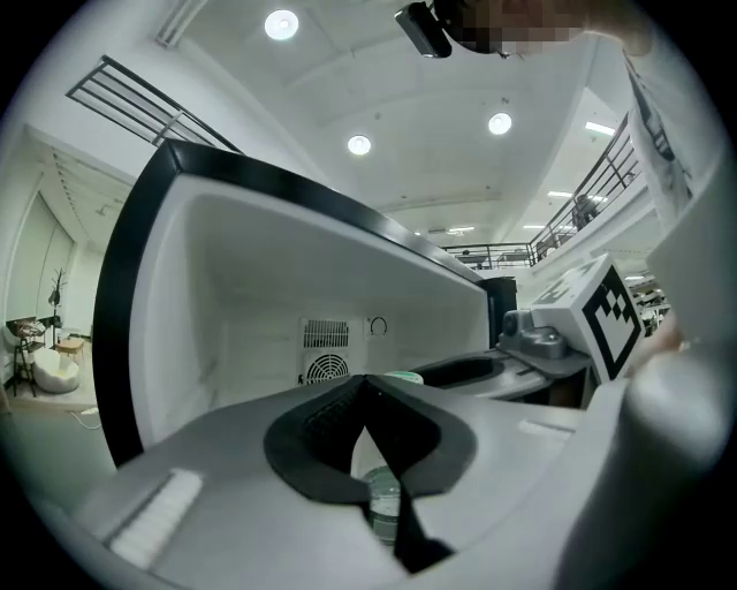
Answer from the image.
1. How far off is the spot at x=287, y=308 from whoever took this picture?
26.5 centimeters.
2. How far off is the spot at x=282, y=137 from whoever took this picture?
297.6 centimeters.
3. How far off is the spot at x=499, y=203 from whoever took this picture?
535.8 centimeters.
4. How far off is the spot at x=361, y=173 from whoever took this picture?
505.0 centimeters.
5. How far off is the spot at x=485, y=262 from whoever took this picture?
518.3 centimeters.
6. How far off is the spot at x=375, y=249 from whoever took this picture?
11.9 centimeters.
